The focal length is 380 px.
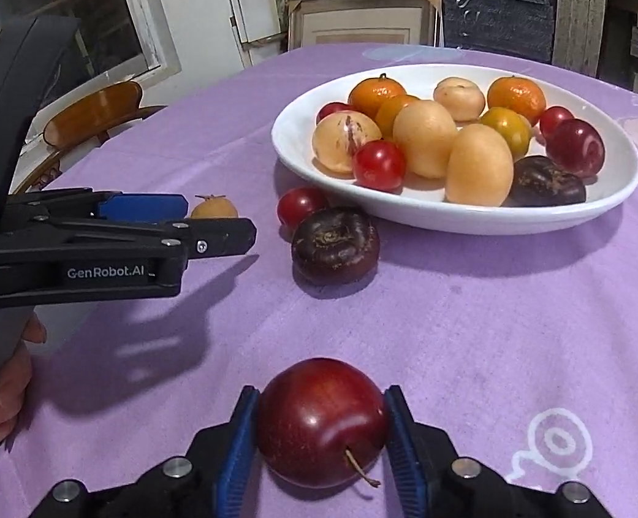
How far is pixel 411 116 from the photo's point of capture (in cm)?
19.8

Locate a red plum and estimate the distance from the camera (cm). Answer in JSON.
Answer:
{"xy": [323, 422], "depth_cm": 9.6}

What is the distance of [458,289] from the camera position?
16.6 centimetres

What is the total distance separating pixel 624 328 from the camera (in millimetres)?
131

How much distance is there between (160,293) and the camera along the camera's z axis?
124 mm

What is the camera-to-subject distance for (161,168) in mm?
333

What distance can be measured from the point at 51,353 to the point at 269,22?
1.62 m

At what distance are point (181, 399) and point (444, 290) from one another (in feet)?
0.42

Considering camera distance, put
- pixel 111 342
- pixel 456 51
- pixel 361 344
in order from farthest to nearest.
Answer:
pixel 456 51
pixel 111 342
pixel 361 344

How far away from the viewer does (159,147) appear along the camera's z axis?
0.38m

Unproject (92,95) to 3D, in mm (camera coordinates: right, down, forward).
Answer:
(-622, -474, 841)

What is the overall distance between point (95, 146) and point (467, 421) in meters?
1.26

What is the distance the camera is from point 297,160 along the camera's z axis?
0.23 meters

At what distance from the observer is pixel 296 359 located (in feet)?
0.50

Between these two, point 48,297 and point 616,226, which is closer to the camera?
point 48,297

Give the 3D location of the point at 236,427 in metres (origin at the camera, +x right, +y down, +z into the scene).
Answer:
(-0.022, 0.044, 0.090)

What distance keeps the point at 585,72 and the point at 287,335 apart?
1.33 meters

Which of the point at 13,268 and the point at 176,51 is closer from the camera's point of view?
the point at 13,268
